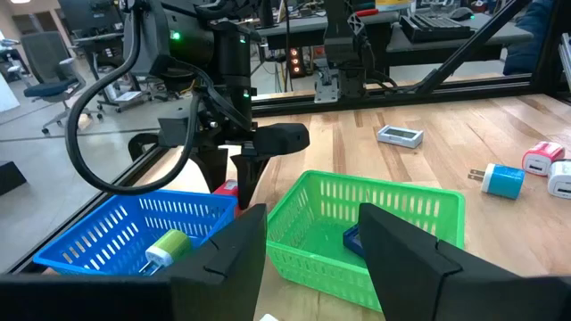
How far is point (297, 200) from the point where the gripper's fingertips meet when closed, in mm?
185

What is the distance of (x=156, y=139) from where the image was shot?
1.792 feet

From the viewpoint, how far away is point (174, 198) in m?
0.311

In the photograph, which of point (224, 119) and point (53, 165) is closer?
point (224, 119)

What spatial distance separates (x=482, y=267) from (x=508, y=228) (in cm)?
28.0

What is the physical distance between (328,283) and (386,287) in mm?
159

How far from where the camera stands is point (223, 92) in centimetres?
30.1

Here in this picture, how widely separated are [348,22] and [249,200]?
370mm

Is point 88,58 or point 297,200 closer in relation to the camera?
point 297,200

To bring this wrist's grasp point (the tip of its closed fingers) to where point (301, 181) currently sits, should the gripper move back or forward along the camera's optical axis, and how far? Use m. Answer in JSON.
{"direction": "forward", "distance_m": 0.189}

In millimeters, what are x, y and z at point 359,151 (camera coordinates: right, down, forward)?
(112, -19, 452)

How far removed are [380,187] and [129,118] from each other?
4.098 m

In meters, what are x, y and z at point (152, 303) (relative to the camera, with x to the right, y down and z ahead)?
(-0.017, 0.017, 0.035)

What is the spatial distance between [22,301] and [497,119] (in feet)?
1.949

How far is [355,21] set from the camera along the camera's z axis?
0.523 meters

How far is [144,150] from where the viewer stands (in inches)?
21.39

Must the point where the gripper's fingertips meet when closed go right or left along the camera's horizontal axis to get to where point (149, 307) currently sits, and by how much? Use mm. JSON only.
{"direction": "left", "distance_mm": 27}

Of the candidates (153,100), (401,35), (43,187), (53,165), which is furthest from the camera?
(153,100)

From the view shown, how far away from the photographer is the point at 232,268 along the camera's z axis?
0.203 ft

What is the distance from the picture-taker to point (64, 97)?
3.502 m

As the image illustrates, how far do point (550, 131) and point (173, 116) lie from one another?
51.8 centimetres

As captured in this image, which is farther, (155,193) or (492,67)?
(492,67)

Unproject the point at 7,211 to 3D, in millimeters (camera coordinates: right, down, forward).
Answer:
(-2071, 360, 2114)

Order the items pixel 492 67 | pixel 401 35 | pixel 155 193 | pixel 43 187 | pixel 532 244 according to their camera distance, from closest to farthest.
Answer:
pixel 532 244
pixel 155 193
pixel 492 67
pixel 401 35
pixel 43 187

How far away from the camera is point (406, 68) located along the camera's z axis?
843mm

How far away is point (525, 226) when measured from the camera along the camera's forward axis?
0.277m

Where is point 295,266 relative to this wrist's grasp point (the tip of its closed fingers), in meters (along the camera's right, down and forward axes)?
(-0.004, 0.066, 0.129)
